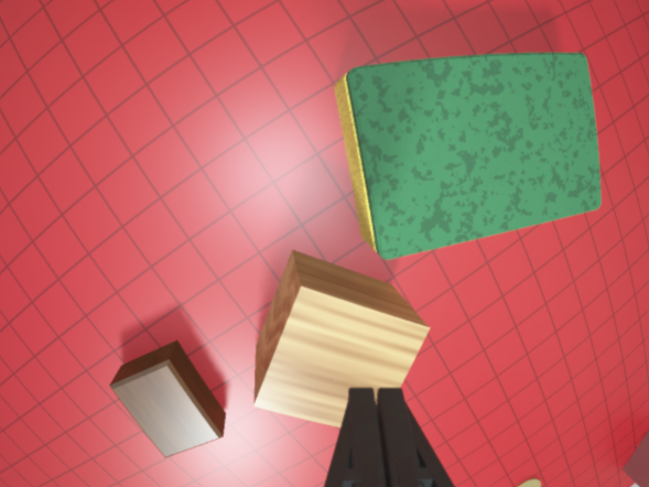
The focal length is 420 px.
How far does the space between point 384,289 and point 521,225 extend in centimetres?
5.5

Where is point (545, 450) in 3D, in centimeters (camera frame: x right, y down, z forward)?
(13.2, 12.3, 20.5)

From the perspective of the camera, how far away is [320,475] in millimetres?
185

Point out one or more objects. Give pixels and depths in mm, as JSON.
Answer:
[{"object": "cube", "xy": [332, 339], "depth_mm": 121}, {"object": "sponge", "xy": [467, 147], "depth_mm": 126}, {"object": "block", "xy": [170, 400], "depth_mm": 144}]

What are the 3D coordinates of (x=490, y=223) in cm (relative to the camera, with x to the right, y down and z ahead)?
(5.6, -0.7, 13.3)

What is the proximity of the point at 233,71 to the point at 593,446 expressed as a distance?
11.62 inches

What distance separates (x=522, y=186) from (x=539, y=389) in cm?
12.2

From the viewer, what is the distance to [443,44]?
5.76 inches

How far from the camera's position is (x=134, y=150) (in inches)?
5.54

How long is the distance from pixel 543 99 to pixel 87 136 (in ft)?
0.540

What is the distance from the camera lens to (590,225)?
0.173 m

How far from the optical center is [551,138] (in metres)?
0.129

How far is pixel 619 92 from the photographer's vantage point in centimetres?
16.0

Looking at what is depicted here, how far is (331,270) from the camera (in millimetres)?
148

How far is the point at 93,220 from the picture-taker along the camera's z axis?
0.144 meters
